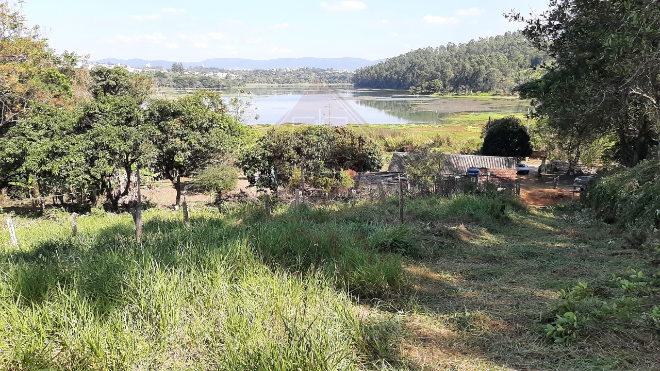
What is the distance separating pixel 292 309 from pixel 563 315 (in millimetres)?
2169

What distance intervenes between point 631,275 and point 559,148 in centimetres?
2819

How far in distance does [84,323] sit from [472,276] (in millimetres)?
4006

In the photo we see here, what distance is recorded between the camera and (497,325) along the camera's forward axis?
3.50m

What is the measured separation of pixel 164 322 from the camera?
3025 millimetres

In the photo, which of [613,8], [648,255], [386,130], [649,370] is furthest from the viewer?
[386,130]

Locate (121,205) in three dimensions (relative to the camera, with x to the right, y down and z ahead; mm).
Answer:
(-9140, 893, 18578)

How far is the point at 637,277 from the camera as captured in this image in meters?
3.82

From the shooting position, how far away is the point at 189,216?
10.8 meters

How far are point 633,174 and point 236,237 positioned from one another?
9.37 meters

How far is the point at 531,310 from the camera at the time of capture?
3.77 metres

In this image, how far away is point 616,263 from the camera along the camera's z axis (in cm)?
561

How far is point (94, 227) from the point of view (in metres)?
9.08

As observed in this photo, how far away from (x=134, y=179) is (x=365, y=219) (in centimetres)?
1480

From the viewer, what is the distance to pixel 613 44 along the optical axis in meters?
6.94

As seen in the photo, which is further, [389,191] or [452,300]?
[389,191]

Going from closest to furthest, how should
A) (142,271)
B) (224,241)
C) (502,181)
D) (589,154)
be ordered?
1. (142,271)
2. (224,241)
3. (502,181)
4. (589,154)

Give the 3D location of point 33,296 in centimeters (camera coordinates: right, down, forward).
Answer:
(-228, 85, 326)

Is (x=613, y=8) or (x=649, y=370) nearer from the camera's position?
(x=649, y=370)

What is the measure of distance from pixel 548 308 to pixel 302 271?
2.38 metres

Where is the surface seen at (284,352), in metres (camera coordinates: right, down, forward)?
(-0.27, 0.99, 2.51)

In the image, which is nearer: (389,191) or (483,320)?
(483,320)

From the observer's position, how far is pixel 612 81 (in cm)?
927
